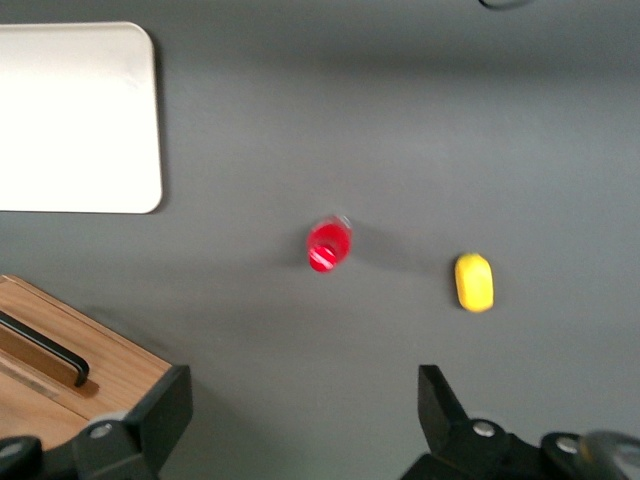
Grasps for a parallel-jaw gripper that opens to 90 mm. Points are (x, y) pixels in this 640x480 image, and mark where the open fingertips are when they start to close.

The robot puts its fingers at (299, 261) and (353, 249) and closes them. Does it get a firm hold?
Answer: Yes

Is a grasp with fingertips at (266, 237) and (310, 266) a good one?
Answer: No

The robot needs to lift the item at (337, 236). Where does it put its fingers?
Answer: [[291, 245], [357, 253]]

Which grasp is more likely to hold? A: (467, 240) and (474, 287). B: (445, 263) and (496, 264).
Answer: B

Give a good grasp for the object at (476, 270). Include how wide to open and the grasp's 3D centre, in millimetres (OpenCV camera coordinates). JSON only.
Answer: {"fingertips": [[439, 284], [502, 274]], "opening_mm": 88, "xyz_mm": [209, 56, 549]}

